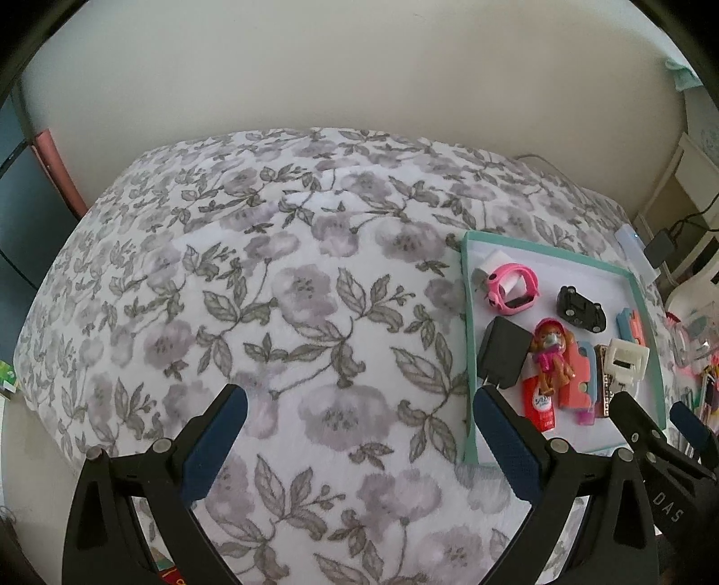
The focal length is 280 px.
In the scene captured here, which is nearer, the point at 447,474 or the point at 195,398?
the point at 447,474

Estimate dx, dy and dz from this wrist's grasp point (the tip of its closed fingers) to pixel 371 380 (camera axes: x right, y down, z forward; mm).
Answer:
(12, 27, 102)

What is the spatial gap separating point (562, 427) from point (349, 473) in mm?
206

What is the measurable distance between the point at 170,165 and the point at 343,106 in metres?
0.40

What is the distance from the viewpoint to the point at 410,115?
16.67 inches

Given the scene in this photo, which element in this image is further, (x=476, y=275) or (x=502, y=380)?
(x=476, y=275)

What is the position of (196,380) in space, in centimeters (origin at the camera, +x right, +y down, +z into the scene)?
(-15.8, 7.0, 23.1)

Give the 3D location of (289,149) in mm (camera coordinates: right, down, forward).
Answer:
(-123, -284, 423)

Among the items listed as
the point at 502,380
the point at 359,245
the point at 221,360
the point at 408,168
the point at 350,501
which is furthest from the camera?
the point at 408,168

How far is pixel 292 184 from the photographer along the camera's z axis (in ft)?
1.20

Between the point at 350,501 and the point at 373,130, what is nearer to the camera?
the point at 350,501

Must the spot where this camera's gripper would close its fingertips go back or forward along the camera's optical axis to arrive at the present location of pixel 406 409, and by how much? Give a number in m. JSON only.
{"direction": "forward", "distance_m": 0.089}

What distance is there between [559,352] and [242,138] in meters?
0.64

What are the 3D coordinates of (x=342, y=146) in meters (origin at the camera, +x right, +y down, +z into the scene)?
(-0.027, -0.283, 0.420)

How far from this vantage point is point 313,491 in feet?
0.61

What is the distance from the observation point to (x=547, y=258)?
0.912 ft

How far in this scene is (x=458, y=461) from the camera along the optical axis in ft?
0.64

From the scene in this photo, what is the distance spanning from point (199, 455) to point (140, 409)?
24.2 centimetres

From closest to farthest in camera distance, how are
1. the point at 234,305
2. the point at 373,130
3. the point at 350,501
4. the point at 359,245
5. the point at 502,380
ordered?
the point at 350,501
the point at 502,380
the point at 234,305
the point at 359,245
the point at 373,130

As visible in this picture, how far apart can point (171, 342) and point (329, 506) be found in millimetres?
228

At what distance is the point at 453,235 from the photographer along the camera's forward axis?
29.8cm

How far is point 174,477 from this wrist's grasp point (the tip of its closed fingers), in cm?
9.3

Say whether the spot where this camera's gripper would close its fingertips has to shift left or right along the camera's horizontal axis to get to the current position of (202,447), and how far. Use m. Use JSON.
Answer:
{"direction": "left", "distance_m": 0.048}

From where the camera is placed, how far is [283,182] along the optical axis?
372mm

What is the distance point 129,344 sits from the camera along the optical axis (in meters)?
0.25

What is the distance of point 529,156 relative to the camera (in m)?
0.41

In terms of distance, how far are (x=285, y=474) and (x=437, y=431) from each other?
13.2 cm
